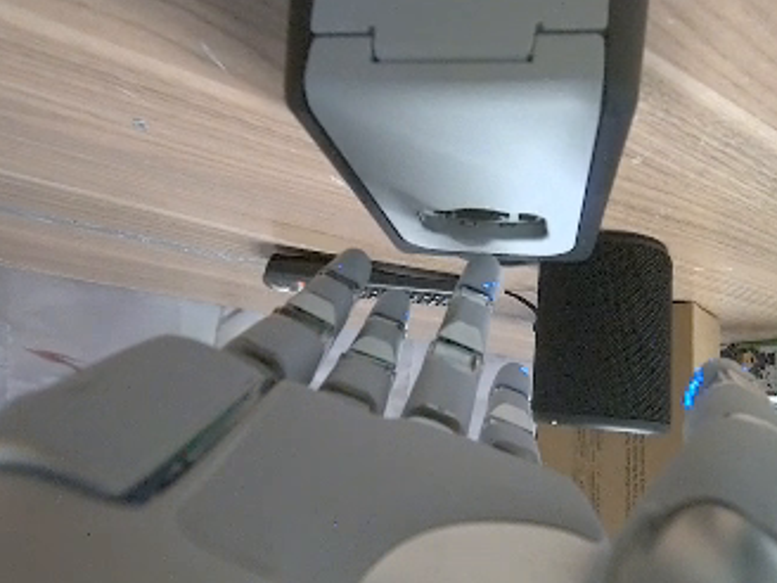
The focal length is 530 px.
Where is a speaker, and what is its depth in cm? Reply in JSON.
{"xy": [607, 292], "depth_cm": 29.3}
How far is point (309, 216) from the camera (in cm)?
32.2
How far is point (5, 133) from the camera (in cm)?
25.2
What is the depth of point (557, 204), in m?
0.165
